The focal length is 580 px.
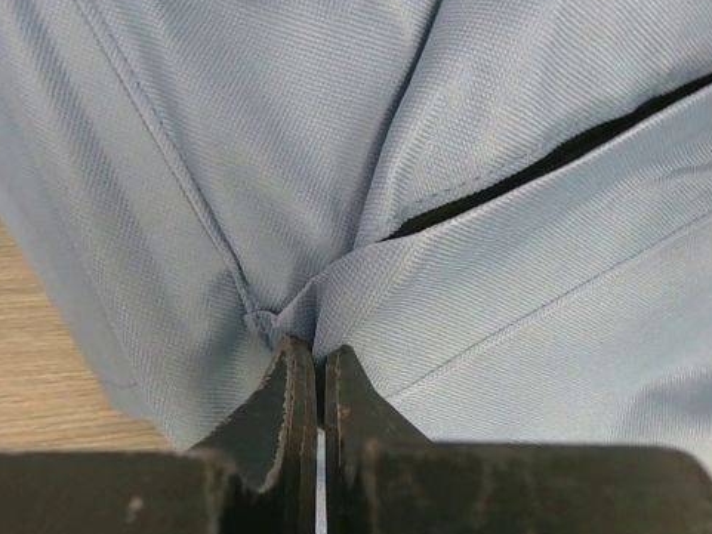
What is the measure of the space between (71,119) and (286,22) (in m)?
0.06

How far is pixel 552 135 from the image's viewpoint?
0.17 meters

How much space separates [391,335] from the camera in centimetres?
17.1

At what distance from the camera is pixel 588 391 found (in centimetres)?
21.0

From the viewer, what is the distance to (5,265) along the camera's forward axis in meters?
0.23

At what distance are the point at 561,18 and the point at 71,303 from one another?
164 mm

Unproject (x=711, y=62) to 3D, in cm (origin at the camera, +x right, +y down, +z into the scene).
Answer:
(10.6, -6.1, 17.8)

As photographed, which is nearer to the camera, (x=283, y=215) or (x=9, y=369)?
(x=283, y=215)

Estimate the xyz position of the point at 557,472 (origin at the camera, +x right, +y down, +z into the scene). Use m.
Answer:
(0.012, 0.012, 0.033)

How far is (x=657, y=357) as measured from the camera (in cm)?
21.7

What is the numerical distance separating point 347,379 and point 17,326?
0.608ft

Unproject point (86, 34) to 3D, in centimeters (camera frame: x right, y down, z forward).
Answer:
(-7.1, -6.1, 15.1)

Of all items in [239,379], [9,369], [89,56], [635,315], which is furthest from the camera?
[9,369]

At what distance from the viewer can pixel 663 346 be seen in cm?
21.7

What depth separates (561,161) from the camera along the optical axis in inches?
6.79

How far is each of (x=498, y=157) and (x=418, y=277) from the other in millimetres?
39

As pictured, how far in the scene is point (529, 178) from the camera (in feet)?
0.56

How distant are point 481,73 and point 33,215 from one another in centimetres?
13.6

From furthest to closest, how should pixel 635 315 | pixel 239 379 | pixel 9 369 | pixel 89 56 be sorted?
1. pixel 9 369
2. pixel 635 315
3. pixel 239 379
4. pixel 89 56

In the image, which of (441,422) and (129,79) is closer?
(129,79)

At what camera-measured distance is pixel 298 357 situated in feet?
0.42

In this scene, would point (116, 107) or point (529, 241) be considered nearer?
point (116, 107)

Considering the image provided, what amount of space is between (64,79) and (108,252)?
4.7 cm
